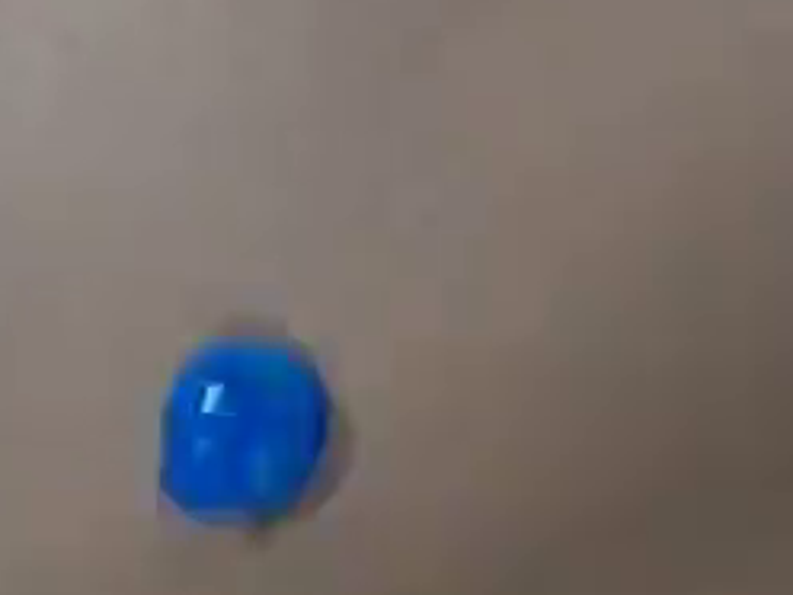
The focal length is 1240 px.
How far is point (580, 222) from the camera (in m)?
0.466
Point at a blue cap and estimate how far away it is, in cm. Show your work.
Position in the image: (244, 436)
Edge pixels: (161, 428), (340, 428)
Size in pixels = 340 - 161 = 179 px
True size ≈ 6.6 cm
Depth = focal length · true size / size in pixels = 1240 · 6.6 / 179 = 45.7 cm
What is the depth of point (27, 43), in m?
0.520
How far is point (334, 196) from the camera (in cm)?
48.5
